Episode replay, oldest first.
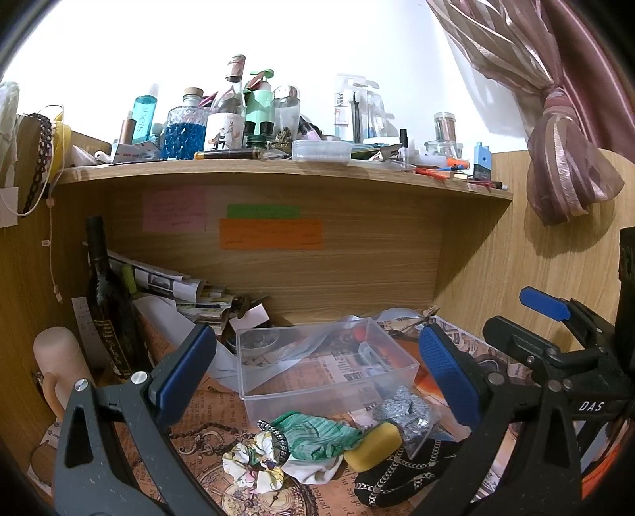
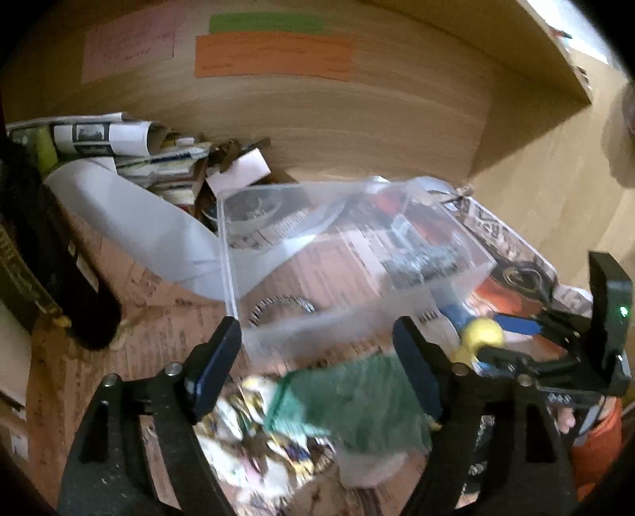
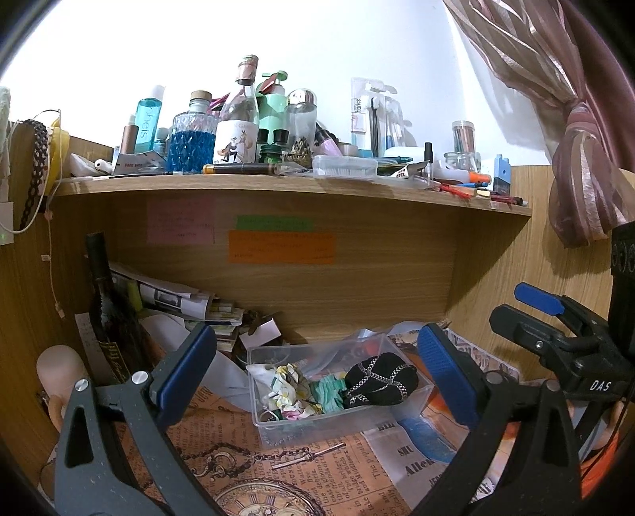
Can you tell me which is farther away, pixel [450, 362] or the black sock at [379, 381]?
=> The black sock at [379, 381]
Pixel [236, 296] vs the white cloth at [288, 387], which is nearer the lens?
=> The white cloth at [288, 387]
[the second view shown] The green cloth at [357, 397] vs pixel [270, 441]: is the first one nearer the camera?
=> No
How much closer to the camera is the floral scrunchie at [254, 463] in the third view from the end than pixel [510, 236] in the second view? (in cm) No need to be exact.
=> 16cm
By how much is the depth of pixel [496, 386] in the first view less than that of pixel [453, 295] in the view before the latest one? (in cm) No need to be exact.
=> 17cm
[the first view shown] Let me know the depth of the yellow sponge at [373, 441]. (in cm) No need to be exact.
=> 20cm
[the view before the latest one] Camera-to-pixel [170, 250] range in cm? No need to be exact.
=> 21cm
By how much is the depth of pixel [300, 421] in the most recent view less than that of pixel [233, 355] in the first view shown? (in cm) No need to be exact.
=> 14cm
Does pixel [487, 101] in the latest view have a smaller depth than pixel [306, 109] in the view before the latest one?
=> No
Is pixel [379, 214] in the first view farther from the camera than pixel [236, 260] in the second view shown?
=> Yes
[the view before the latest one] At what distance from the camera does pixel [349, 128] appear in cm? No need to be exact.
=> 33cm
